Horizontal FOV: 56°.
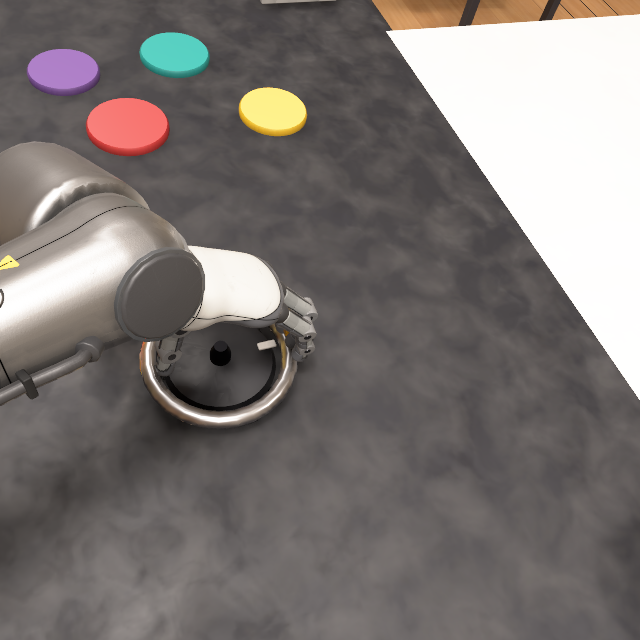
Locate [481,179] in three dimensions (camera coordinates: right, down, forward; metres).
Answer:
(0.215, -0.187, 0.809)

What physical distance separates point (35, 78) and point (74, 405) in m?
0.47

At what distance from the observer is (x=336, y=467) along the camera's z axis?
553 mm

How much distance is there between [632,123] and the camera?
938 mm

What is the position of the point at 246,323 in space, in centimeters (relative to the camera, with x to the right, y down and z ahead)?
(-5.5, 0.3, 45.8)

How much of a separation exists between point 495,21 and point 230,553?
270.3cm

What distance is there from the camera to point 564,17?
2720mm

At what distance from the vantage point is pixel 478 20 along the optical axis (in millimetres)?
2589

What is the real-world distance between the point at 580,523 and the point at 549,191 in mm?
448

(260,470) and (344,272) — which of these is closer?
(260,470)

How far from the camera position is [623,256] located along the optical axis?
2.519 feet

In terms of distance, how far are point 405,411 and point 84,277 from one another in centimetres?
39.2

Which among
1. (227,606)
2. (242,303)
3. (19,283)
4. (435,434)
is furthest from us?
(435,434)

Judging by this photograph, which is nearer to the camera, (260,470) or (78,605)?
(78,605)

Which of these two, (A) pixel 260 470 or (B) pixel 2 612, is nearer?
(B) pixel 2 612

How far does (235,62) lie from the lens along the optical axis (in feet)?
2.86

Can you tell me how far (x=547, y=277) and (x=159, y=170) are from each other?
19.01 inches

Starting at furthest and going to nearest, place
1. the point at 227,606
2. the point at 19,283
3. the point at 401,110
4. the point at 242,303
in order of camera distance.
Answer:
the point at 401,110 > the point at 227,606 > the point at 242,303 > the point at 19,283

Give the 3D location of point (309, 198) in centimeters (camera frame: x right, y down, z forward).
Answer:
(-1.3, -14.8, 74.0)

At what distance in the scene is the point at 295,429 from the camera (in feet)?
1.86

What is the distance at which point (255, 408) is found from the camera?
21.31 inches

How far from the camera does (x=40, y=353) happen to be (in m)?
0.27

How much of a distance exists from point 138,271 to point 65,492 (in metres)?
0.31
